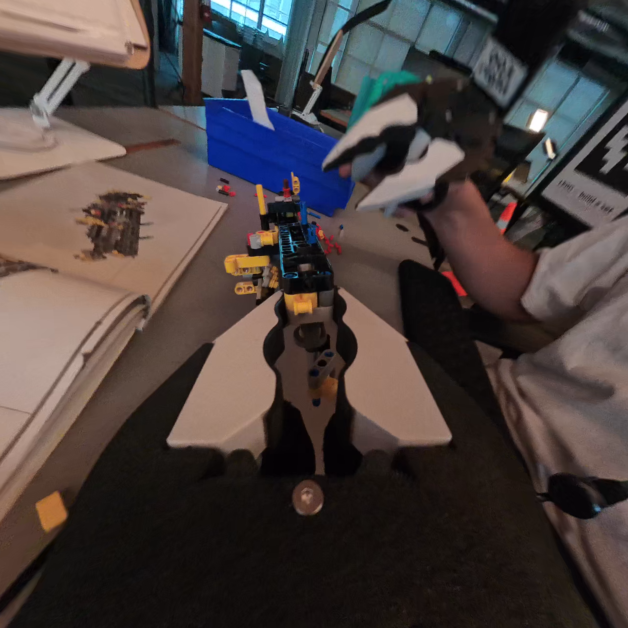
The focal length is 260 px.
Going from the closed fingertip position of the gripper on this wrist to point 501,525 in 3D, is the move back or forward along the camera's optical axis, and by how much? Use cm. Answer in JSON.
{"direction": "back", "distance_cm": 10.4}

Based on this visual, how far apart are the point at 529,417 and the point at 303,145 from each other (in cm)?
51.5

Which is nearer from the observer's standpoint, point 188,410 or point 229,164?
point 188,410

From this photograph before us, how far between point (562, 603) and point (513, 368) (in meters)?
0.449

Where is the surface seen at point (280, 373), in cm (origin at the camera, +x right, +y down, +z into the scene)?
(-2.9, 5.2, 23.2)

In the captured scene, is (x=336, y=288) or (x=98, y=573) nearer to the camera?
(x=98, y=573)

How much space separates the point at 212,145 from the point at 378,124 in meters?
0.407

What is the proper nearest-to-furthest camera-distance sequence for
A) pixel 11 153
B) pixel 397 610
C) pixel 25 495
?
1. pixel 397 610
2. pixel 25 495
3. pixel 11 153

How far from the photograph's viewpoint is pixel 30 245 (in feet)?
0.767

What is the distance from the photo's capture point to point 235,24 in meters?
4.742

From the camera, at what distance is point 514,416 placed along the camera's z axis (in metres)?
0.331

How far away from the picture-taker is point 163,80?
4.064 meters

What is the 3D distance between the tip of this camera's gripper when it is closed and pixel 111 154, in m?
0.464

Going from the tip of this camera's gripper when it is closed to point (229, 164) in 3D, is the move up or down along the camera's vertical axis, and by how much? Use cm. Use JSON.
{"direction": "up", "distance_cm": 27.3}

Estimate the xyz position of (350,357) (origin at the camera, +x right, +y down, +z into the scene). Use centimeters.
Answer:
(1.4, 1.7, 10.1)

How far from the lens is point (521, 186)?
3.997 metres

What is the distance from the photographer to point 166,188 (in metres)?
0.390

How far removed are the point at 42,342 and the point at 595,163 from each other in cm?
95.5

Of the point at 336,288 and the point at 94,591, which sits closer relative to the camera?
the point at 94,591

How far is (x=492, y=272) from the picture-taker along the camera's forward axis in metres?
0.372

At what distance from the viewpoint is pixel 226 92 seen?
176.93 inches

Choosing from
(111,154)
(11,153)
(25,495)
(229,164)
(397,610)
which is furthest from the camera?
(229,164)

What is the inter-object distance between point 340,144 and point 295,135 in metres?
0.523

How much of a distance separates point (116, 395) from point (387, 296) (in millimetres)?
330

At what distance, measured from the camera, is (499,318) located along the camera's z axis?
48.9cm

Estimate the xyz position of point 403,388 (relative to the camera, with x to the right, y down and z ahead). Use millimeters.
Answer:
(26, 22, 77)

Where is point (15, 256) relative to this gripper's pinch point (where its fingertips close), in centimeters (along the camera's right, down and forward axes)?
(-24.9, -3.4, 6.8)
